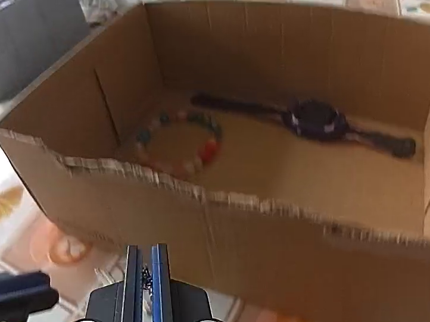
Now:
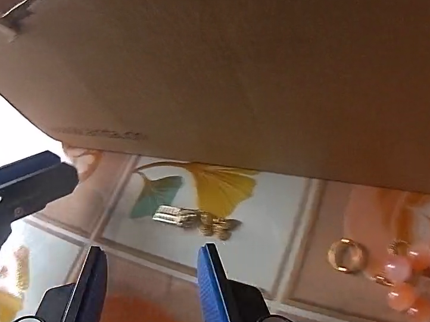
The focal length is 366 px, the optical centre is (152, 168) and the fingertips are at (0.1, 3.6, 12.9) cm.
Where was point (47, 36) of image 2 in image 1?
[94, 185]
